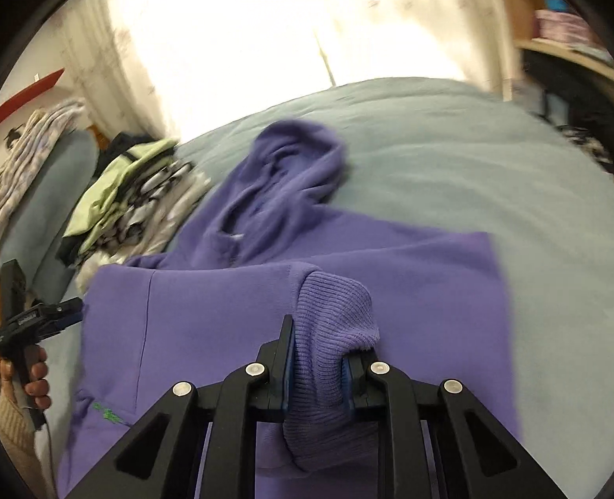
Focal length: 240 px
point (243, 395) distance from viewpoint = 6 centimetres
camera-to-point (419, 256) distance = 21 centimetres
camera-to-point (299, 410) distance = 9 centimetres
